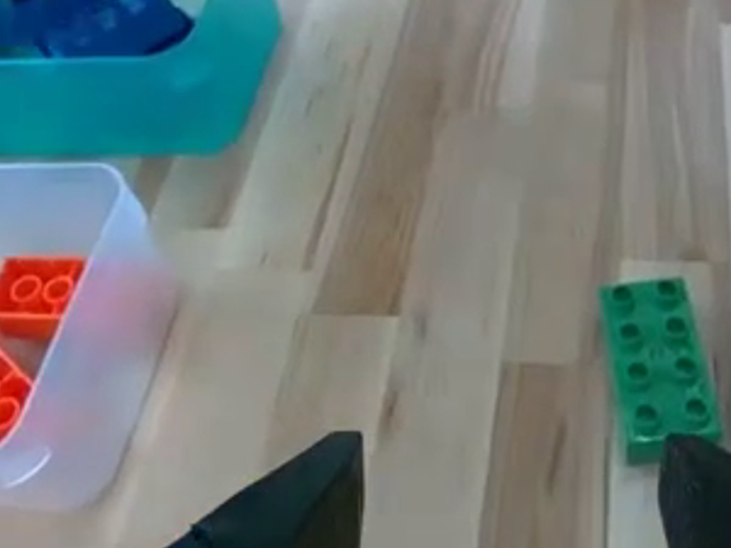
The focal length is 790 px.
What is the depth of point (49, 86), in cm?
35.5
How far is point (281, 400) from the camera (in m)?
0.309
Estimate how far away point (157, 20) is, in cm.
39.1
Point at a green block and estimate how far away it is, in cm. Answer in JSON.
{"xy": [661, 366], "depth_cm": 27.0}
